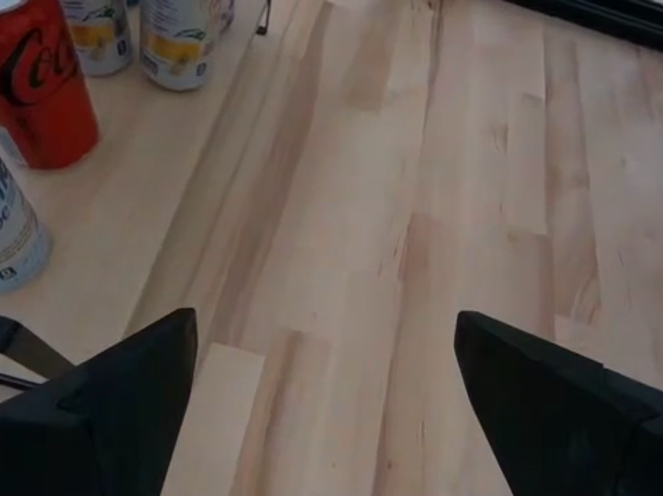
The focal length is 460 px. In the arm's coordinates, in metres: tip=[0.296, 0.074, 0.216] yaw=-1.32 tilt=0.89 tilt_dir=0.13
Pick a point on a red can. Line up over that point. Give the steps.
Red can: at (3, 41)
Spot straight below the gripper: (264, 456)
Error right in the picture ≈ -0.151 m
Error up in the picture ≈ 0.168 m
Picture right, in the arm's axes = (cos(yaw), sin(yaw)) = (cos(-1.32), sin(-1.32)) = (0.248, -0.969)
Picture up, in the arm's axes = (-sin(yaw), cos(yaw)) = (0.969, 0.248)
Move = error right · picture right + error up · picture up = -0.151 · (0.248, -0.969) + 0.168 · (0.969, 0.248) = (0.125, 0.188) m
Goal = tip + move = (0.296, 0.074) + (0.125, 0.188) = (0.421, 0.262) m
Length of the move = √(0.125² + 0.188²) = 0.226 m
Lined up before the move (within 0.02 m)? 0.226 ≥ 0.02, so no
